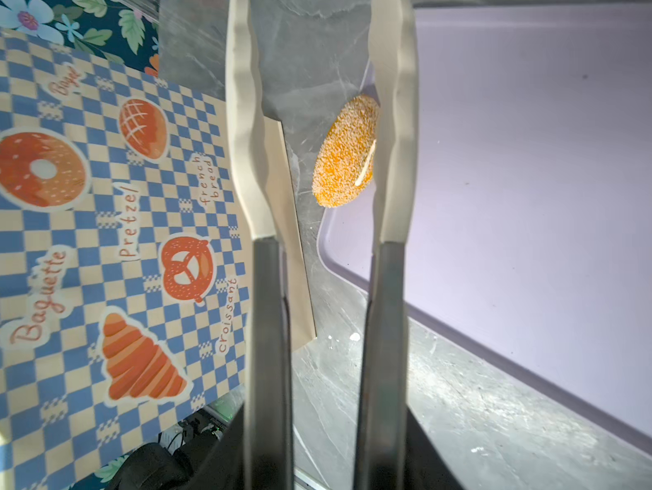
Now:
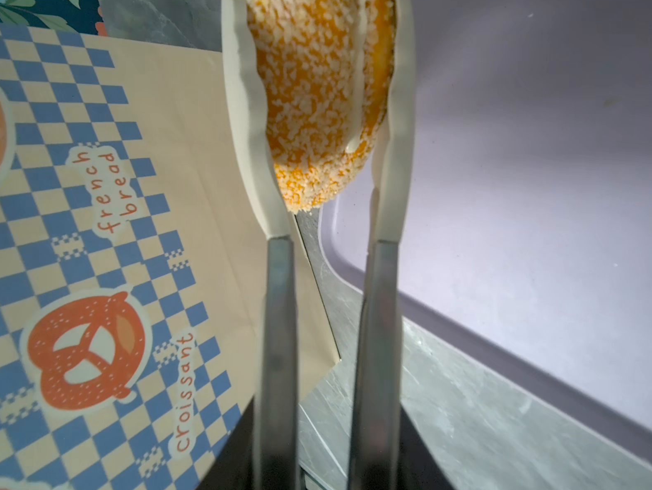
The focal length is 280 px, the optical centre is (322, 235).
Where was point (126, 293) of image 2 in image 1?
[208, 242]
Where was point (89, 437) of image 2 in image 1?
[179, 318]
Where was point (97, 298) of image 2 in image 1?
[194, 239]
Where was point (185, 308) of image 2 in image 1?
[234, 262]
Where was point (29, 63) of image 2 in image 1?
[178, 104]
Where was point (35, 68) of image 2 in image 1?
[180, 107]
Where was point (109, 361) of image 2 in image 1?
[195, 277]
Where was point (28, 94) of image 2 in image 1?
[176, 120]
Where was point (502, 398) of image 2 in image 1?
[422, 345]
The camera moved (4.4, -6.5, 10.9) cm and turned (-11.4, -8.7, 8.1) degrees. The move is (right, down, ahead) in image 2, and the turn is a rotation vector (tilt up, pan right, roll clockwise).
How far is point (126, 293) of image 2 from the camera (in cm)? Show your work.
In image 1: (208, 242)
Lens distortion: small
Without the rotation = (208, 242) rotated by (11.4, 8.7, -8.1) degrees = (252, 199)
Disparity in x = 252 - 126 = 126 px
Pixels from centre = 252 - 322 = -70 px
Depth = (focal length * move right - pixels from centre * move ahead) / disparity = (280 * 4.4 - (-70) * 10.9) / 126 = (1232 - (-763)) / 126 = 1995 / 126 = 15.8 cm
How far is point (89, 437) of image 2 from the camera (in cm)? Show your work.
In image 1: (179, 318)
Lens distortion: small, but non-square pixels can throw off triangulation
Estimated depth ~ 13.8 cm
